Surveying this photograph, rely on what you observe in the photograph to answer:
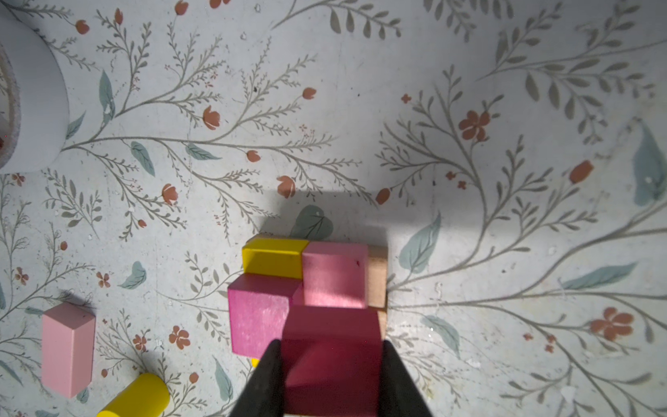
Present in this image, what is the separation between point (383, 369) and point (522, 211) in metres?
0.096

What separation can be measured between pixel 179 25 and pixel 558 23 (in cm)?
18.0

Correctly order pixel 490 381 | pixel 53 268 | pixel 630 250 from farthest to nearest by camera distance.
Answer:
pixel 53 268 → pixel 490 381 → pixel 630 250

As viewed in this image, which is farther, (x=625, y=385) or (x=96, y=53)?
(x=96, y=53)

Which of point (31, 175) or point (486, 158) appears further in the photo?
point (31, 175)

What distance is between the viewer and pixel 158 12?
0.145 metres

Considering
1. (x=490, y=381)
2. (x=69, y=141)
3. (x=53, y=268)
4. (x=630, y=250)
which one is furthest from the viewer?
(x=53, y=268)

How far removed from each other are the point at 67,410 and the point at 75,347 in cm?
9.0

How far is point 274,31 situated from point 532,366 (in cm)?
20.4

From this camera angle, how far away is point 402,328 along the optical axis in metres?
0.150

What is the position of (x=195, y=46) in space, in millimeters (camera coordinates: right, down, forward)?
(-75, -83, 144)

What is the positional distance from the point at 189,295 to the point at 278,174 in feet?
0.329

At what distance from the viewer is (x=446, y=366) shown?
5.86 inches

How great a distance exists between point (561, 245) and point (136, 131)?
0.235 metres

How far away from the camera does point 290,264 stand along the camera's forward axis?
12.4cm

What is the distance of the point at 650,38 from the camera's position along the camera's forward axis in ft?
0.339

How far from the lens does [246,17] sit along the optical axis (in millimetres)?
135

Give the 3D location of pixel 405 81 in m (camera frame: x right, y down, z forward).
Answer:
(0.033, -0.056, 0.125)

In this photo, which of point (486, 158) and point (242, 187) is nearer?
point (486, 158)

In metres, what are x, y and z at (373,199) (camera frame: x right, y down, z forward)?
(0.021, -0.005, 0.140)

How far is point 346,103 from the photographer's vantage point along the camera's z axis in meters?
0.133

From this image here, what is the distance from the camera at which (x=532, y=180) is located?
0.400 ft

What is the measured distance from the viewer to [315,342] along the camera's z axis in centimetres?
8.0
